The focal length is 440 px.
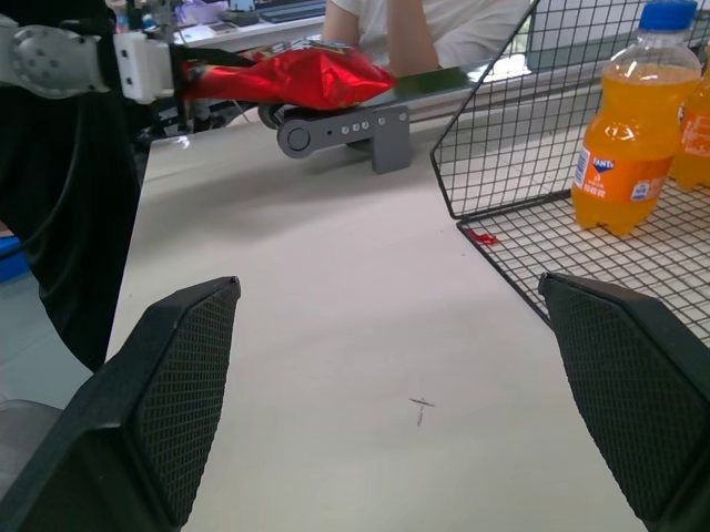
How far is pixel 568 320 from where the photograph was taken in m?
0.089

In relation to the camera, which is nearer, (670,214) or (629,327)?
(629,327)

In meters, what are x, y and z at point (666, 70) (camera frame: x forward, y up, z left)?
(0.281, 0.127, -0.206)

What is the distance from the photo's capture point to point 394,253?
362 millimetres

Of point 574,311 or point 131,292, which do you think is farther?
point 131,292

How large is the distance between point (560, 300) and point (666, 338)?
26 millimetres

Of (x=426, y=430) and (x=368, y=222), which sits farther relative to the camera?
(x=368, y=222)

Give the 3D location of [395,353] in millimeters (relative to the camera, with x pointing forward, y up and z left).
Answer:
(278, -56, -29)

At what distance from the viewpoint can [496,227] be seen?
37.8 centimetres

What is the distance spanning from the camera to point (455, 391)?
9.85 inches

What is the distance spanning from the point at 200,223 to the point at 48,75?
0.572 ft

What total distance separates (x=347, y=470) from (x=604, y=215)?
275 mm

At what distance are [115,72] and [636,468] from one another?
434 mm

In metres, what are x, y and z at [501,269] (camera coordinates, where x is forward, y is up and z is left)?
(0.330, -0.004, -0.115)

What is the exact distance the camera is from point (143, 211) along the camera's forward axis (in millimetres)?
469

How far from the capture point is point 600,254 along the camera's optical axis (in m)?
0.337

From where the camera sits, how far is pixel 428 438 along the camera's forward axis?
0.752 feet

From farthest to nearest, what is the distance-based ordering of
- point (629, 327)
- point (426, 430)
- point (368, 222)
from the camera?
point (368, 222), point (426, 430), point (629, 327)

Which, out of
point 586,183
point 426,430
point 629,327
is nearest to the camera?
point 629,327

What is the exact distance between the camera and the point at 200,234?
41.8cm

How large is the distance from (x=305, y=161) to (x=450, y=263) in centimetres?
25.9

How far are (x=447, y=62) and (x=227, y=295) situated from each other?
898mm

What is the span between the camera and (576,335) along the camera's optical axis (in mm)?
86
